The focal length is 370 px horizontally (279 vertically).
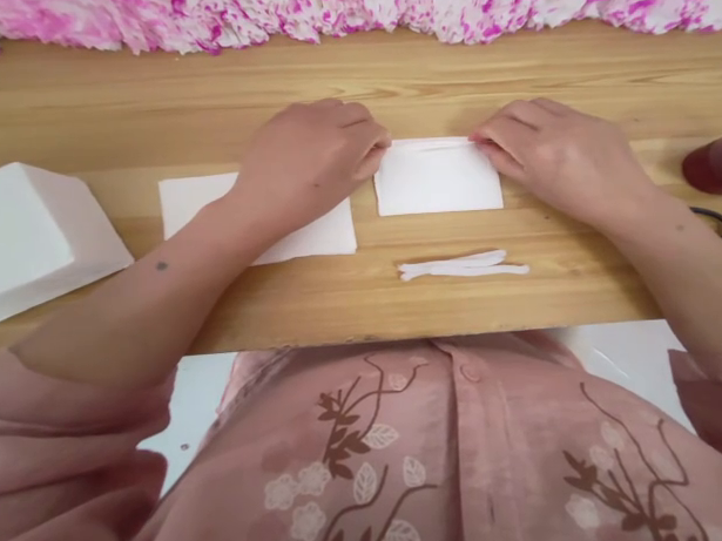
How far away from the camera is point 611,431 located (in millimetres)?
203

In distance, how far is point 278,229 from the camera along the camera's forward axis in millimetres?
223

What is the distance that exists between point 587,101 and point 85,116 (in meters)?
0.42

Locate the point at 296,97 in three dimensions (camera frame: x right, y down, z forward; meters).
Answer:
(-0.055, -0.188, 0.278)

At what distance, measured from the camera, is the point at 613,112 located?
0.26 meters

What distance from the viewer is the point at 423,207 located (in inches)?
10.60

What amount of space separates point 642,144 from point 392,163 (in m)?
0.21

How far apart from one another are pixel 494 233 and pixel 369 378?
0.504 ft

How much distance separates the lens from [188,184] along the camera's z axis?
0.916 feet

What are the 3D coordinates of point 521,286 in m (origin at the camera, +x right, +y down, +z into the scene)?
(0.118, 0.015, 0.270)

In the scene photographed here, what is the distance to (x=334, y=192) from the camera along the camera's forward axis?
22.8cm

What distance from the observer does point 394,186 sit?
0.27m

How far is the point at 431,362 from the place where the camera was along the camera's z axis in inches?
10.10

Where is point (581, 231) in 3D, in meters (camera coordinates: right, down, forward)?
(0.168, -0.038, 0.263)

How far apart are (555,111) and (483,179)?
7.9 centimetres

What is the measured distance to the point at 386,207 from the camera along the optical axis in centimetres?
27.2

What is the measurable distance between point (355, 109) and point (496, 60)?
0.517 ft

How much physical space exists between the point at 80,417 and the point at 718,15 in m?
0.59
